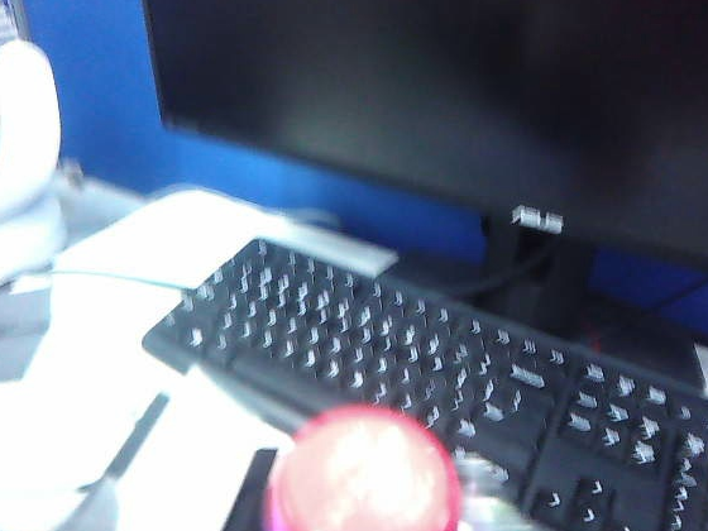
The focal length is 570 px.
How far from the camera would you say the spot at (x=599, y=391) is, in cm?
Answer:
It's roughly 38.7 centimeters from the lens.
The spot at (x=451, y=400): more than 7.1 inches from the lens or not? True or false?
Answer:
True
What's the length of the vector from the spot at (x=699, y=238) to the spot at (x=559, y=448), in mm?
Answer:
The distance is about 146 millimeters.
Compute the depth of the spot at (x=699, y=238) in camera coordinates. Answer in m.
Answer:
0.320 meters, roughly.
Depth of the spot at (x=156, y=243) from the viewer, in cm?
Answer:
Maybe 56.6 centimeters.
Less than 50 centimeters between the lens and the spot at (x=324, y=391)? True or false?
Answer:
True
